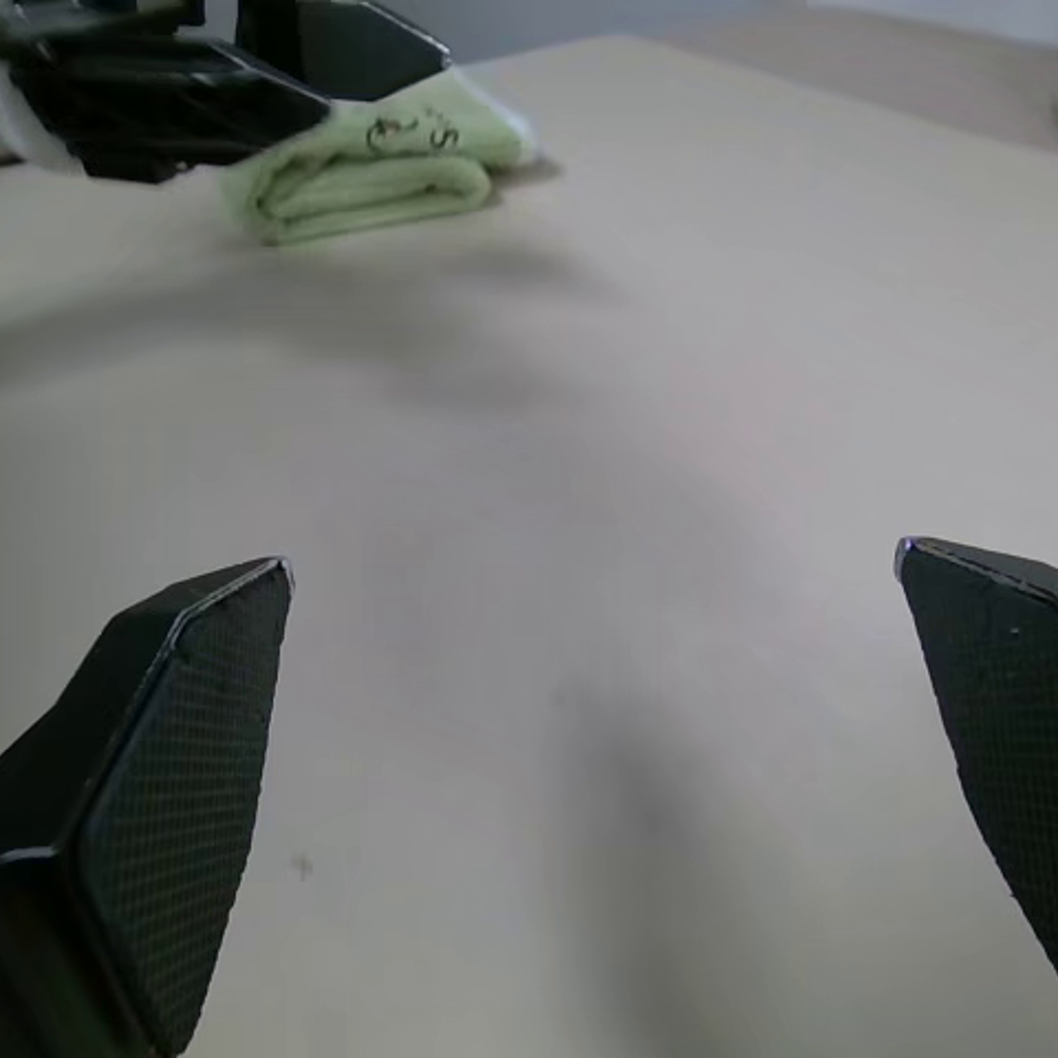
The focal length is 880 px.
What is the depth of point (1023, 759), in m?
0.077
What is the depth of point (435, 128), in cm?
43.5
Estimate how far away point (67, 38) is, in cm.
25.2
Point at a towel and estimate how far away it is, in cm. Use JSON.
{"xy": [408, 155], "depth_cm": 43.3}
